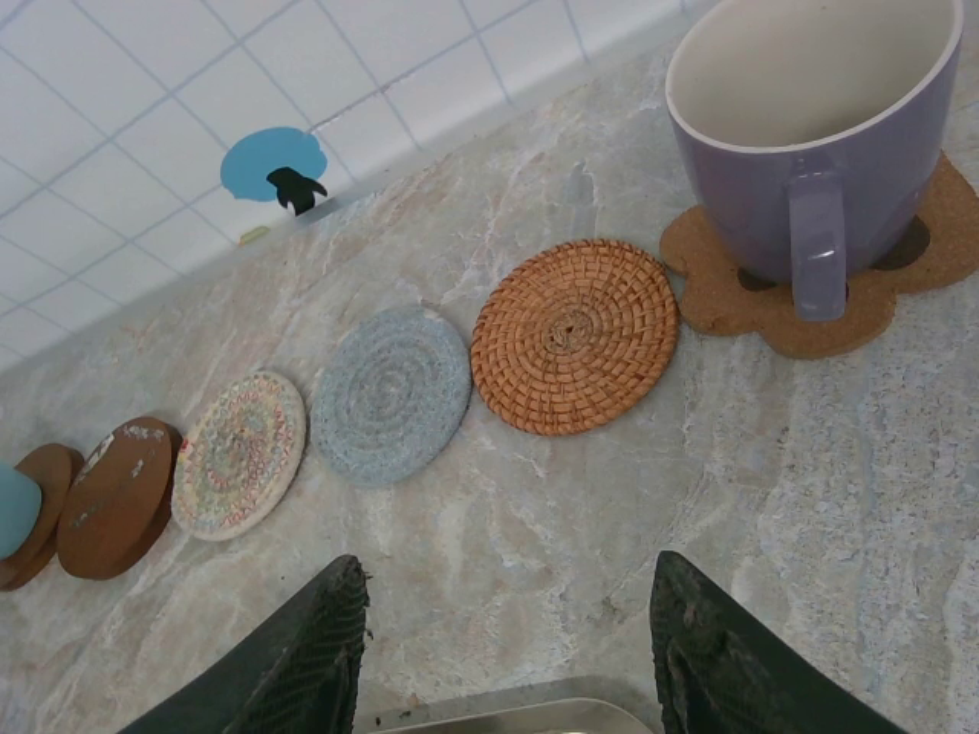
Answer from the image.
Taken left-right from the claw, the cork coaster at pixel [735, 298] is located 10 cm to the right.
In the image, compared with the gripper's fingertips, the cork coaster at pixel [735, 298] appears higher.
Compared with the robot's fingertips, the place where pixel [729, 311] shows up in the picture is higher.
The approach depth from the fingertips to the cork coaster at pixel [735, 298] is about 18 cm.
